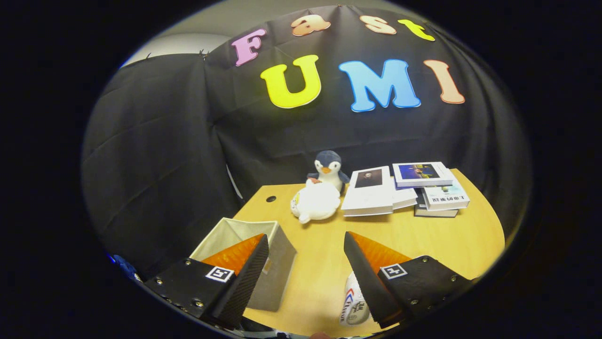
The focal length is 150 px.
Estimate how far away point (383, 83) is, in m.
0.527
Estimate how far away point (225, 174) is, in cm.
105.5
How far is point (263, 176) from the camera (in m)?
1.014
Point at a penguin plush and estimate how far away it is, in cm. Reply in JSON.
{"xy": [327, 161], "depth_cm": 57.4}
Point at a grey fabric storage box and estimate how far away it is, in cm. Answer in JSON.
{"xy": [231, 231], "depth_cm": 39.4}
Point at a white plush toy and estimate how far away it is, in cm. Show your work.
Pixel: (316, 200)
Endpoints: (290, 207), (339, 195)
Size in the image = sqrt((339 - 290)^2 + (207 - 195)^2) = 50 px
Physical size: about 18.2 cm
Distance = focal length * physical size / size in the image = 150 * 18.2 / 50 = 54.6 cm
